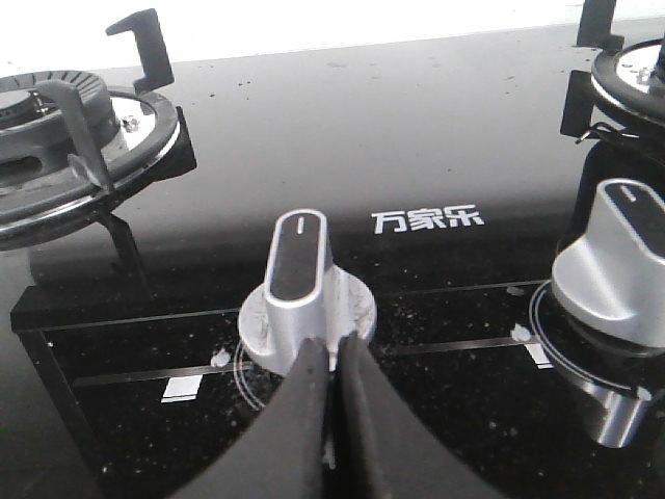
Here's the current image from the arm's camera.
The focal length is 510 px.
[request] What's the camera depth reading for pixel (436, 387)? [centimetres] Round it.
[reply] about 15 centimetres
[request] I need the actual distance from pixel (436, 387) to pixel (290, 215), not the on-screen one. [centimetres] Round it.
[reply] about 7 centimetres
[request] What's the camera depth reading for pixel (309, 20)? [centimetres] Round it.
[reply] about 54 centimetres
[request] What is the depth value of pixel (540, 283)? [centimetres] Round it.
[reply] about 18 centimetres
[request] Report the depth value at pixel (86, 467). [centimetres] Round it.
[reply] about 14 centimetres
[request] Pixel (281, 358) or pixel (290, 215): which one is farther away from the camera?
[reply] pixel (290, 215)
